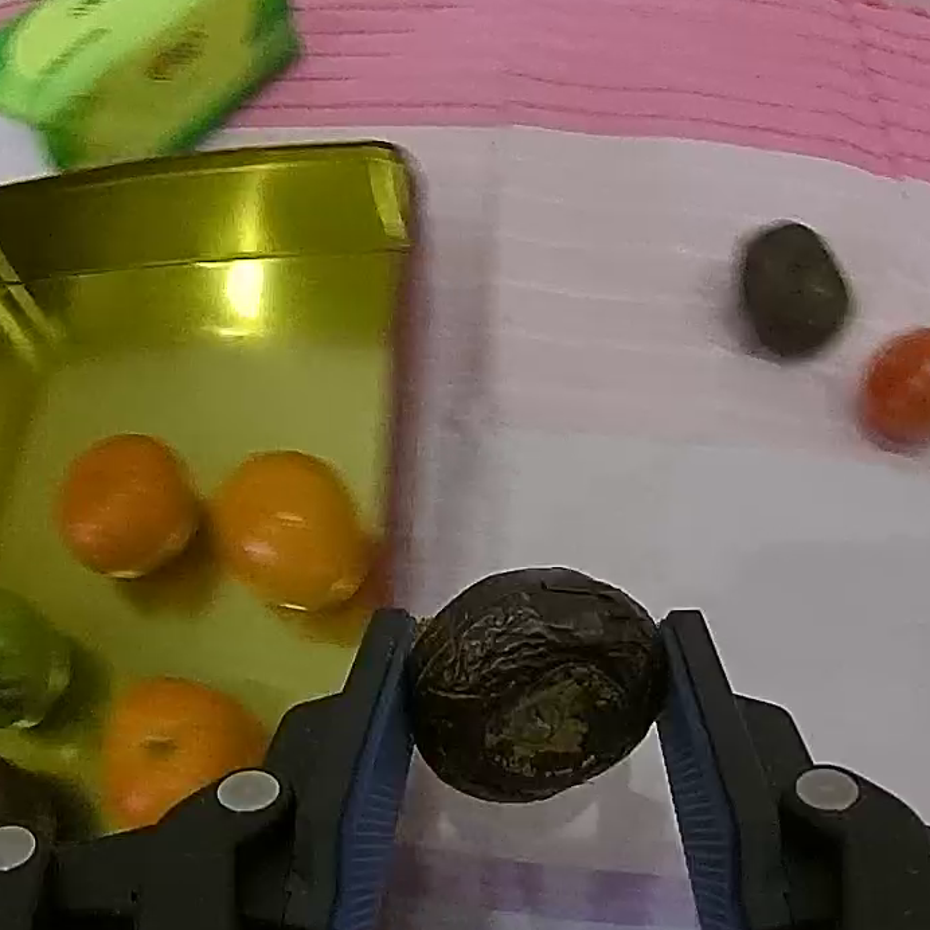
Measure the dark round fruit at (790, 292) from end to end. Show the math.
Physical span ~ 3.9 cm
Opposite edges: (760, 231), (819, 349)
Apparent span = sqrt((819 - 760)**2 + (349 - 231)**2) = 132 px
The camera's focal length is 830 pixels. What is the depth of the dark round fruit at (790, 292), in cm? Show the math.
Distance from the camera = focal length * physical span / apparent span = 830 * 3.9 / 132 = 24.5 cm
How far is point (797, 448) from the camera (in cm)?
23.1
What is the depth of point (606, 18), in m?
0.350
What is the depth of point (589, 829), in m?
0.176
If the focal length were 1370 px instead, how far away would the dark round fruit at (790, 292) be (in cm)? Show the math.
Distance from the camera = focal length * physical span / apparent span = 1370 * 3.9 / 132 = 40.5 cm
